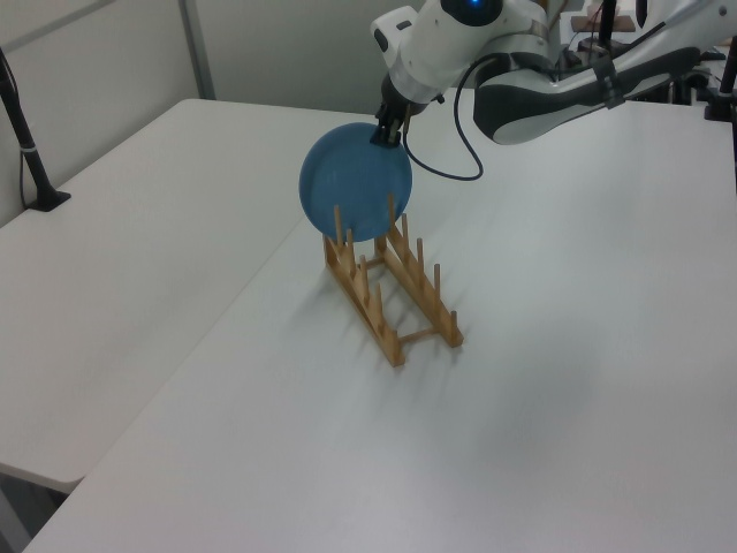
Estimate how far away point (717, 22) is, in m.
0.762
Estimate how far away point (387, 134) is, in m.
1.027
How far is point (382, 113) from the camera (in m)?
1.048
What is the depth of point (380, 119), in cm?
105.7
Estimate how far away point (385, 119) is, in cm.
106.5
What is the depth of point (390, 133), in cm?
102.6
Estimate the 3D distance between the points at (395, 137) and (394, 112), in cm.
3.8
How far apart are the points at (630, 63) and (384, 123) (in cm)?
38.5
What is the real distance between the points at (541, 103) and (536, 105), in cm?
0.7
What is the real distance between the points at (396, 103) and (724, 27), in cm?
41.3
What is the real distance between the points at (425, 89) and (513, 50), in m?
0.127
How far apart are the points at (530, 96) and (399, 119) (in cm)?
24.4
